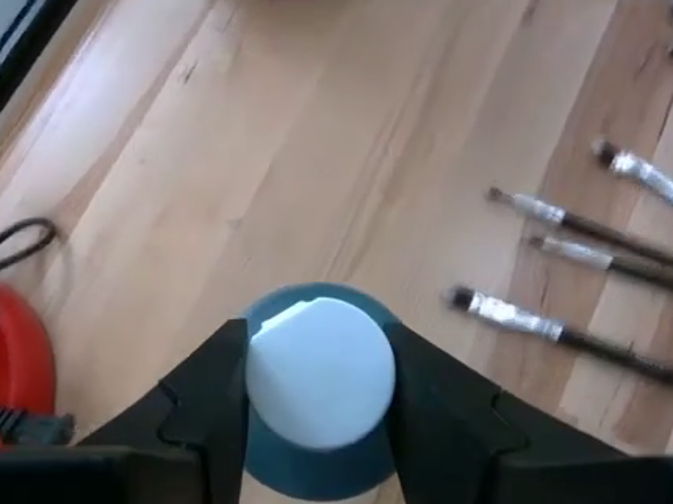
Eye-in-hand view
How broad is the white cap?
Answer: Around 26 mm across.
